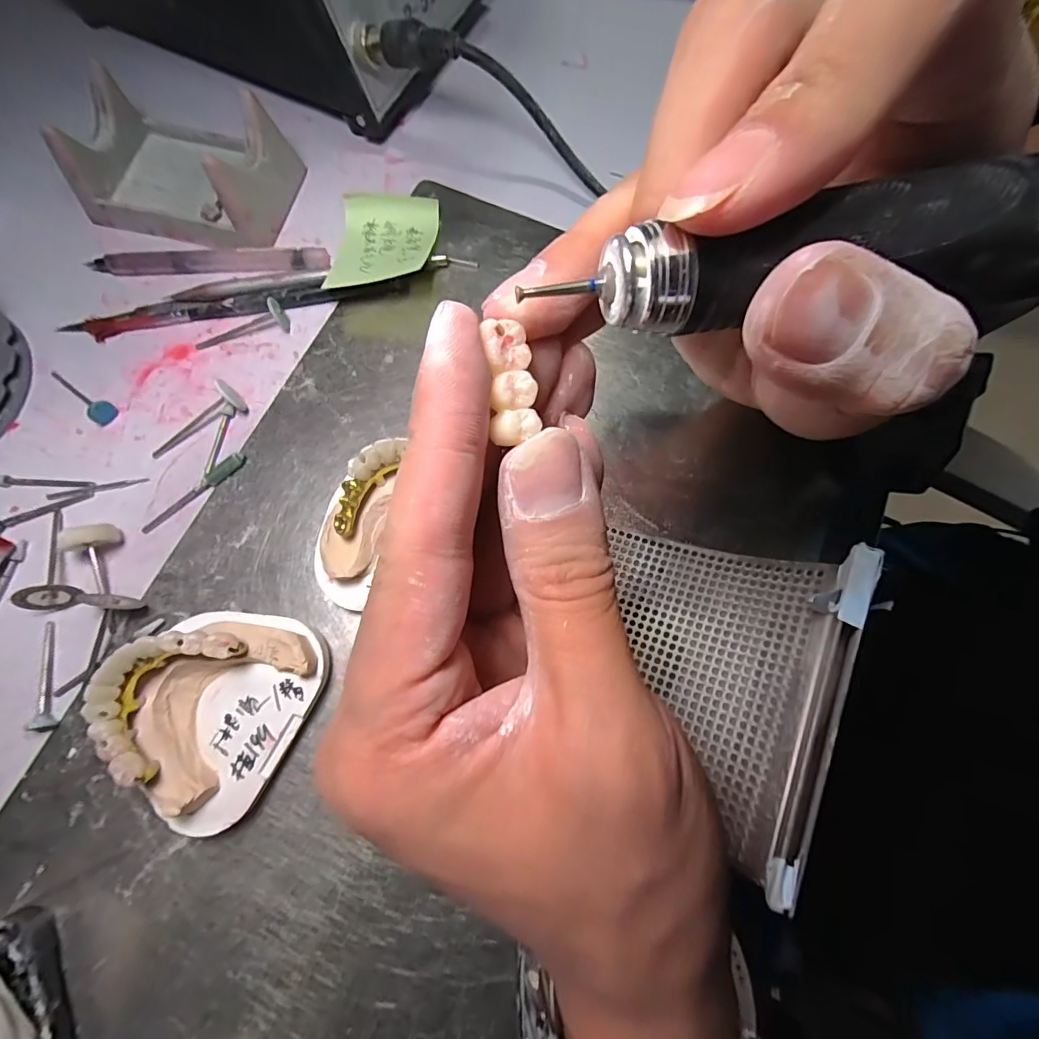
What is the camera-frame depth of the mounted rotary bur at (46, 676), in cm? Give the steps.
Edges: (55, 622), (34, 733)
Physical size across the view: about 4.6 cm
Apparent size = sqrt((55 - 34)^2 + (733 - 622)^2) = 113 px
Focal length: about 480 px
Depth = focal length * physical size / apparent size = 480 * 4.6 / 113 = 19.5 cm
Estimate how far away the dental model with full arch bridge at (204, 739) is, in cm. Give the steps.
Edges: (308, 626), (164, 822)
Physical size across the view: about 9.1 cm
Apparent size = sqrt((308 - 164)^2 + (822 - 626)^2) = 243 px
Depth = focal length * physical size / apparent size = 480 * 9.1 / 243 = 18.0 cm
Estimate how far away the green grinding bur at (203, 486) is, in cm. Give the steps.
Edges: (141, 529), (245, 455)
Physical size across the view: about 5.8 cm
Apparent size = sqrt((245 - 141)^2 + (529 - 455)^2) = 128 px
Depth = focal length * physical size / apparent size = 480 * 5.8 / 128 = 21.8 cm
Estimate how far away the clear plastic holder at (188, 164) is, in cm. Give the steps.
Edges: (42, 131), (305, 179)
Physical size across the view: about 13.9 cm
Apparent size = sqrt((305 - 42)^2 + (179 - 131)^2) = 267 px
Depth = focal length * physical size / apparent size = 480 * 13.9 / 267 = 25.0 cm
